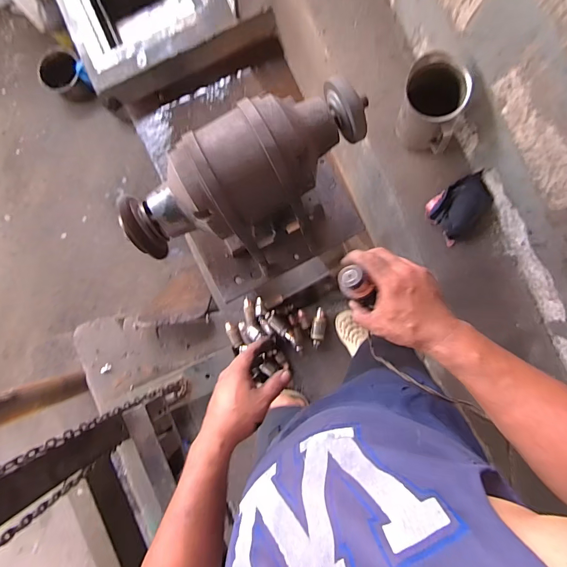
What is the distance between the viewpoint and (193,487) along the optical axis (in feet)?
1.50

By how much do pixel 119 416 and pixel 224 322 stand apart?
0.60m

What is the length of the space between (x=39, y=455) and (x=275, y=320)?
0.87 metres

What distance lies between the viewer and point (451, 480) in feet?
0.98

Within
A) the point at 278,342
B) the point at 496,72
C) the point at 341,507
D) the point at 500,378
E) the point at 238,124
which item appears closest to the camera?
the point at 341,507

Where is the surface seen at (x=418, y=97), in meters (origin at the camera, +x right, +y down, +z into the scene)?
(0.276, -0.379, 0.771)

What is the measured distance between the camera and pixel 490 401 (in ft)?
1.39

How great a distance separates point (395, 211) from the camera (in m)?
1.03

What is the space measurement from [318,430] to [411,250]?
2.262ft

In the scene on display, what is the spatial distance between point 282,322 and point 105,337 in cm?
74.0

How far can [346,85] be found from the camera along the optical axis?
1.781 feet

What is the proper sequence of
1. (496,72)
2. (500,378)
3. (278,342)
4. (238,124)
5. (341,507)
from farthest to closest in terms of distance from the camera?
(278,342) > (496,72) > (238,124) > (500,378) > (341,507)

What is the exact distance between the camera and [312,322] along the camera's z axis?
57.43 inches

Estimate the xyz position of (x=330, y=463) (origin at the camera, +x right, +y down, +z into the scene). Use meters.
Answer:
(0.046, 0.174, 0.367)

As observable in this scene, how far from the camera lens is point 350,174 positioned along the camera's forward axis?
1385 millimetres

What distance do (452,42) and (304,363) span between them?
109.2 cm

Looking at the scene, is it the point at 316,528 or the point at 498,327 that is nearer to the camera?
the point at 316,528

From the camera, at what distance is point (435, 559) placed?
0.763ft

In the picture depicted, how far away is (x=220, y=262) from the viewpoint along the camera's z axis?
0.74 m

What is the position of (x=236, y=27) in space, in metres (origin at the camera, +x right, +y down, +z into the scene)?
(-0.179, -0.977, 1.445)

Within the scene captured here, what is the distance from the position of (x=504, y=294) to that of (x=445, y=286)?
0.14 m

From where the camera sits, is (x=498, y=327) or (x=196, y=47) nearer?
(x=498, y=327)

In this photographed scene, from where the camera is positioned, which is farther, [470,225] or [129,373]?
[129,373]
